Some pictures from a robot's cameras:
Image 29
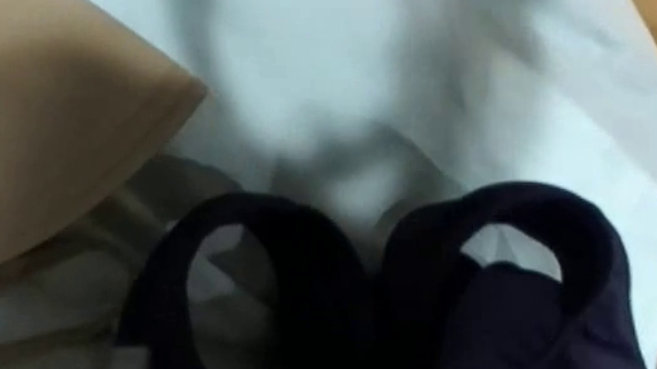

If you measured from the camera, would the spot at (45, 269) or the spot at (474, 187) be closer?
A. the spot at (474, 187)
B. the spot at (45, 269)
B.
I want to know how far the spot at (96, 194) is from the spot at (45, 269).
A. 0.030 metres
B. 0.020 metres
A.
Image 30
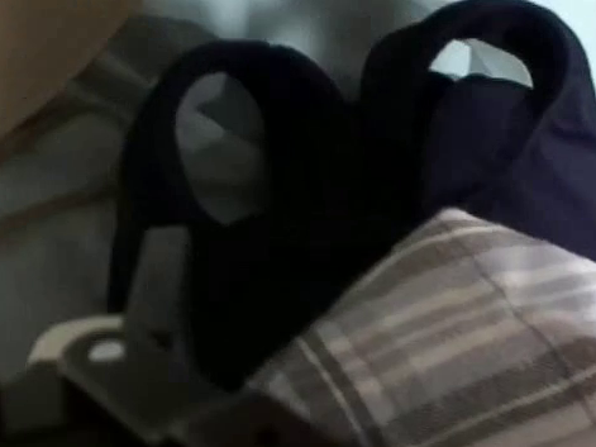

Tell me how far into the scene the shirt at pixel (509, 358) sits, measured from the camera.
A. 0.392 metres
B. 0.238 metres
B.
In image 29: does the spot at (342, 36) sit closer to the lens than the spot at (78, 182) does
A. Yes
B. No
B.
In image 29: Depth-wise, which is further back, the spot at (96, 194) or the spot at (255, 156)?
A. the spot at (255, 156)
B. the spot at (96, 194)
A.
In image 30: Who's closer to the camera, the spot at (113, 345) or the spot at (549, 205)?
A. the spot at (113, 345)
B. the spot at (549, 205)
A.
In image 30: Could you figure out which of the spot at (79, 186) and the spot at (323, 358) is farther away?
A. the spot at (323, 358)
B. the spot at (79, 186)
B.
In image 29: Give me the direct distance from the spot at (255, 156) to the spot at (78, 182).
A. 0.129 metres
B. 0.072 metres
B.
